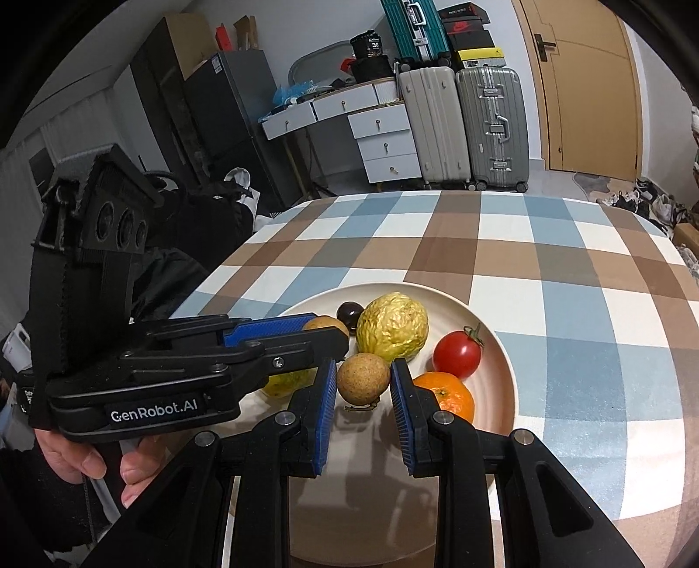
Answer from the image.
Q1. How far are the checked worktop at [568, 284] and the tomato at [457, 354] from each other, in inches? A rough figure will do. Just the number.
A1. 6

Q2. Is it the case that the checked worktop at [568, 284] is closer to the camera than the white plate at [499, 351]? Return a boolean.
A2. false

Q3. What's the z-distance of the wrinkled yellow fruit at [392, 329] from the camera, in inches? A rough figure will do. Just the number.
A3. 6

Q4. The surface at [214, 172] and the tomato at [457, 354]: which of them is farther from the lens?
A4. surface at [214, 172]

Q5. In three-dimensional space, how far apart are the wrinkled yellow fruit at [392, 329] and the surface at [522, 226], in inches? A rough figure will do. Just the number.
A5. 9

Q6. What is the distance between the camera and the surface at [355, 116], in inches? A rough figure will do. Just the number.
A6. 52

